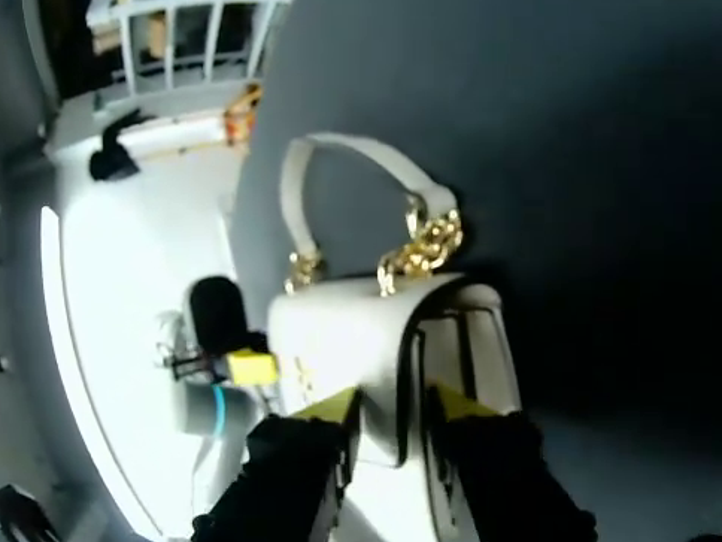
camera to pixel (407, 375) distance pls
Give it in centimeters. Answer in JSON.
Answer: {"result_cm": 9.5}
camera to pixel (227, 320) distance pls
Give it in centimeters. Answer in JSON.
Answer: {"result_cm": 32.8}
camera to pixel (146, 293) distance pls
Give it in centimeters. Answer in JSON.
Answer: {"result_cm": 224.1}
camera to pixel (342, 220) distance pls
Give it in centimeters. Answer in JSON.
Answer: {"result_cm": 20.9}
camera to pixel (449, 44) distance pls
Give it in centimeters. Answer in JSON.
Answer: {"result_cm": 9.7}
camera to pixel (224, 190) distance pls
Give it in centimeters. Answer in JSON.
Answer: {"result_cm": 274.6}
